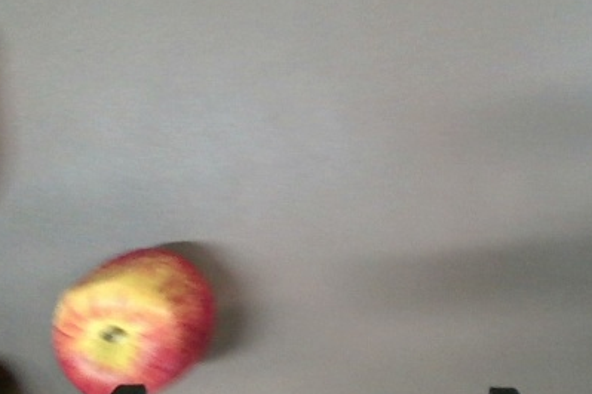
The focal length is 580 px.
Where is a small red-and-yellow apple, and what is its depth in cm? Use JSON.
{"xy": [135, 322], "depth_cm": 26.0}
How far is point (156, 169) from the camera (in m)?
0.315
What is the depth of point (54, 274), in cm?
32.8
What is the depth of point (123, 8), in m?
0.307
